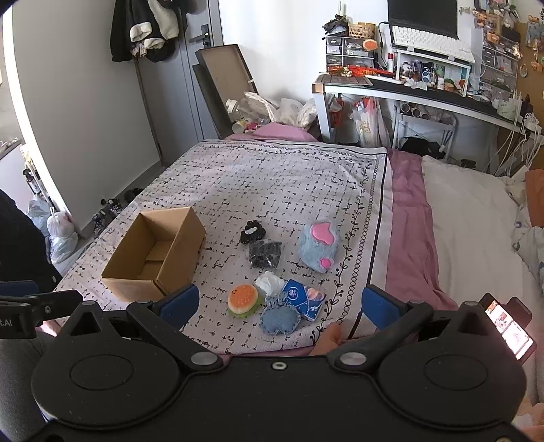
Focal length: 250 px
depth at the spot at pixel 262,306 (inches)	16.5
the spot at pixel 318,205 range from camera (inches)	23.9
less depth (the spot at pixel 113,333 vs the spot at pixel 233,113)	spot at pixel 113,333
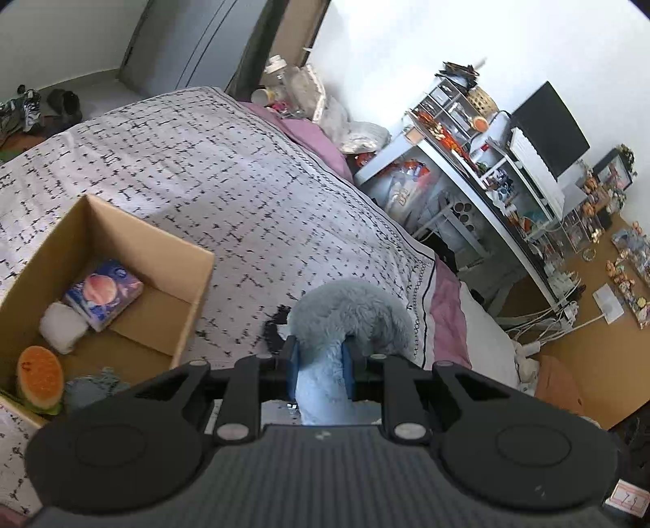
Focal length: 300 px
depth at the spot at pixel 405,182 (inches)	40.4
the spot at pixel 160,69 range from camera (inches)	42.2
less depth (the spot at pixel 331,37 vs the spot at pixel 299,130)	spot at pixel 299,130
